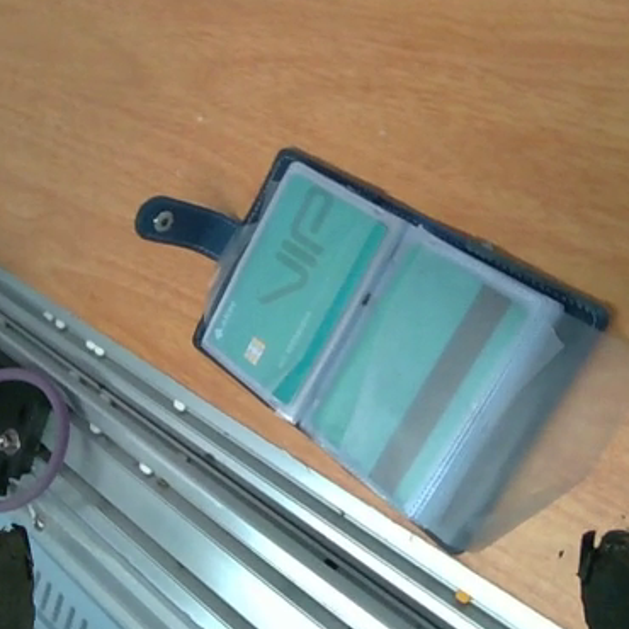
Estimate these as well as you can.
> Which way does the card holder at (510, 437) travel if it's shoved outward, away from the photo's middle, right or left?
right
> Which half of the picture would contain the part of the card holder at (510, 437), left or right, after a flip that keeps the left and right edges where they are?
right
